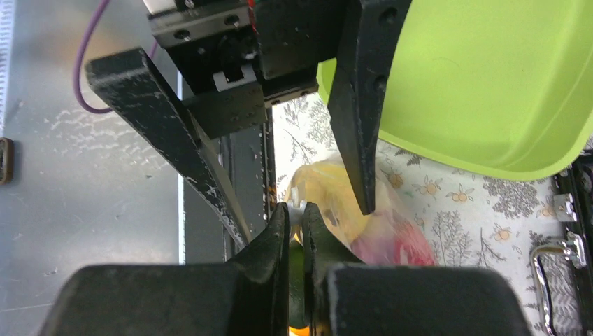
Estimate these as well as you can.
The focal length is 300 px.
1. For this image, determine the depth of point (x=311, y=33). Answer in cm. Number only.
13.0
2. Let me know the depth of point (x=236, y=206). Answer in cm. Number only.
16.9
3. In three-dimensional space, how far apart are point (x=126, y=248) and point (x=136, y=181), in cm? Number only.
9.7
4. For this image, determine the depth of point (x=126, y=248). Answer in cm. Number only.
43.6
